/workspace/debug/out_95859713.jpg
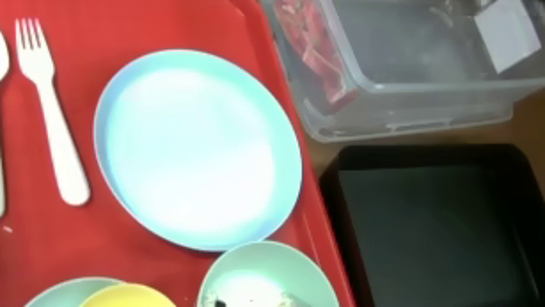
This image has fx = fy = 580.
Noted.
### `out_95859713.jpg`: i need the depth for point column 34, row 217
Point column 34, row 217 sits about 41 cm away.

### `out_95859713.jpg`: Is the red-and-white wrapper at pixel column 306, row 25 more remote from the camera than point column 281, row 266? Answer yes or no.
yes

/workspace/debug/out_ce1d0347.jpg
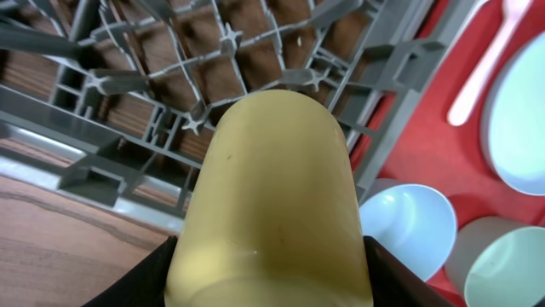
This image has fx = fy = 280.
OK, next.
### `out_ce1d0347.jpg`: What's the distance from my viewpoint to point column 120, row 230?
It's 26 cm away.

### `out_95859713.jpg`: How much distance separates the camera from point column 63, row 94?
That's 46 cm.

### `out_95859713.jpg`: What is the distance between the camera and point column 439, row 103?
57 cm or so.

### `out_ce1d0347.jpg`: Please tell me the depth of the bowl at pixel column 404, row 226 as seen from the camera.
Its depth is about 30 cm.

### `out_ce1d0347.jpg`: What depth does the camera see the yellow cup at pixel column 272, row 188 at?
Roughly 8 cm.

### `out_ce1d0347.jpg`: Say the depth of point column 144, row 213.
It's about 15 cm away.

